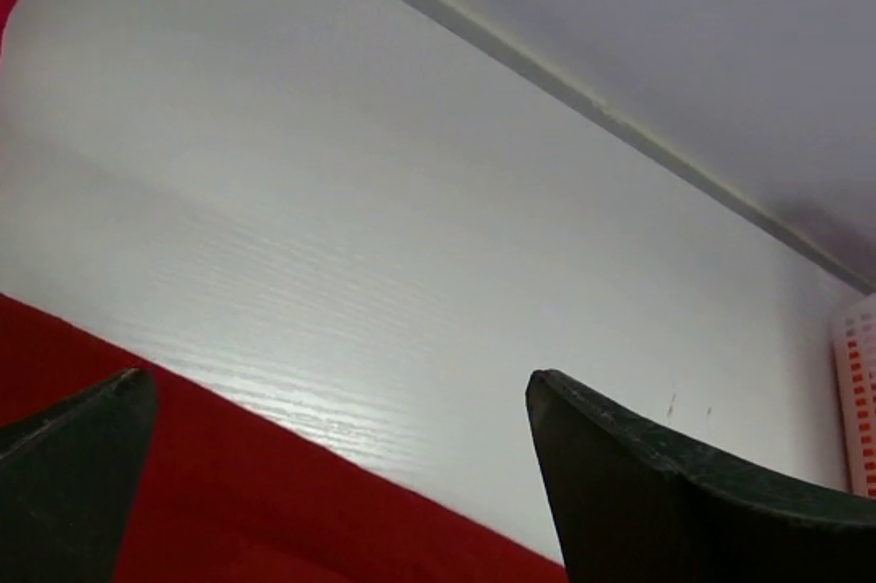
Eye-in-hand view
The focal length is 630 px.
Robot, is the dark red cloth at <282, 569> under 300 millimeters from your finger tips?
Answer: yes
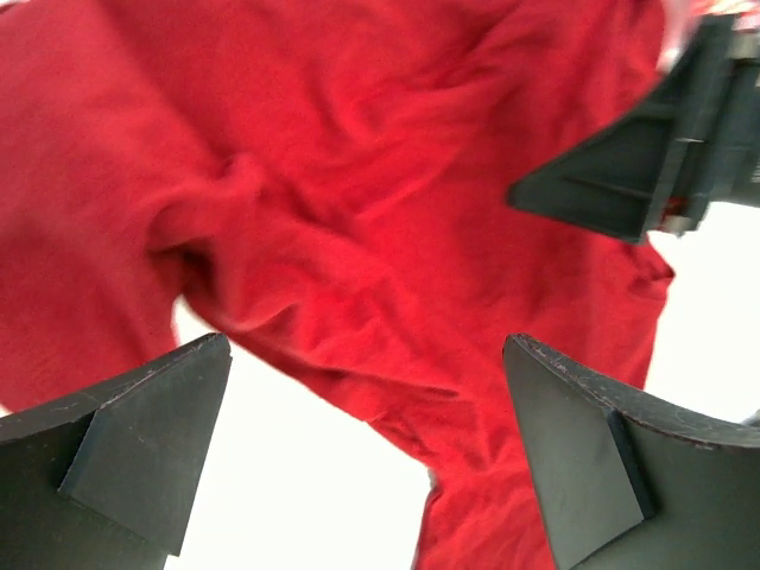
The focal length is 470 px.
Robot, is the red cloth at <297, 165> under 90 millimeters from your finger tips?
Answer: no
